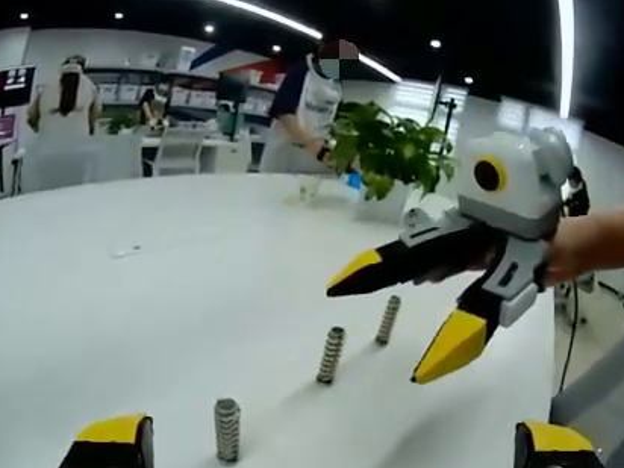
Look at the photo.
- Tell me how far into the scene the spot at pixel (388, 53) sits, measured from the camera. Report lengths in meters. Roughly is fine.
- 4.46 m
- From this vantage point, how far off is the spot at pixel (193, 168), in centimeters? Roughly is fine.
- 292 cm
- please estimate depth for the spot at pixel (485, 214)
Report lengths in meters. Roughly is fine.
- 0.21 m
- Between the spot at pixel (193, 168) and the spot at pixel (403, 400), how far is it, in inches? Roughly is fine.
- 120 in
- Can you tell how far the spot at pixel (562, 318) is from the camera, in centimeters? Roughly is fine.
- 225 cm
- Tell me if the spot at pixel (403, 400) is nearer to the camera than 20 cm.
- no
